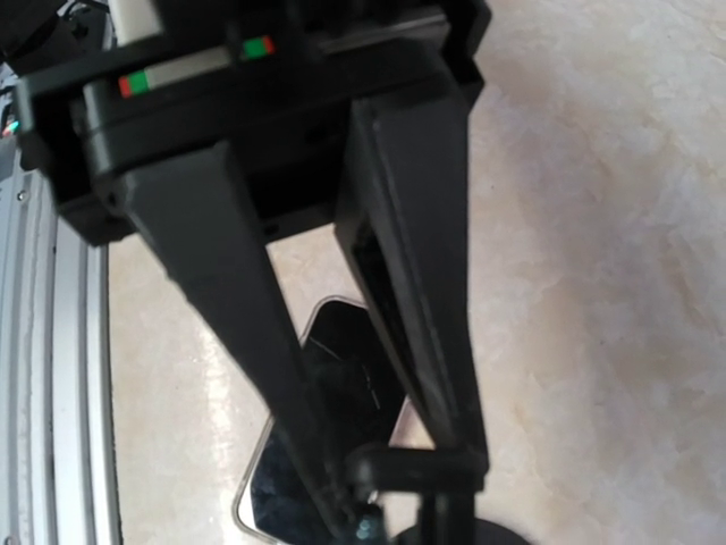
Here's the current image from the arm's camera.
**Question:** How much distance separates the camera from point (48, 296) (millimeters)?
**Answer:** 402 millimeters

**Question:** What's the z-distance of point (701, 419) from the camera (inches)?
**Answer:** 11.8 inches

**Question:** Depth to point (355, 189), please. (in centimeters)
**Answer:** 11.3 centimeters

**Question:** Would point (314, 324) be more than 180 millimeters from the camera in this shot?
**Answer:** yep

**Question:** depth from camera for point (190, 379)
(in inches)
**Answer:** 14.1 inches

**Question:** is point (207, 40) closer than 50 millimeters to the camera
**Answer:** nope

